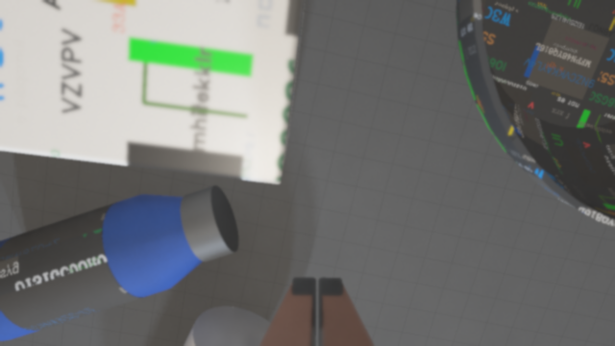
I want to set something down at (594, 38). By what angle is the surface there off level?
0 deg
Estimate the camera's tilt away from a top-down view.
12 deg
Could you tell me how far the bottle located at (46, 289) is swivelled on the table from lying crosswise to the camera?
18 deg
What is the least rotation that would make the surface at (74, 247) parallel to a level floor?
35 deg
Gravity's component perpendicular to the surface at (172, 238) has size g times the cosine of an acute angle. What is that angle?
24 deg
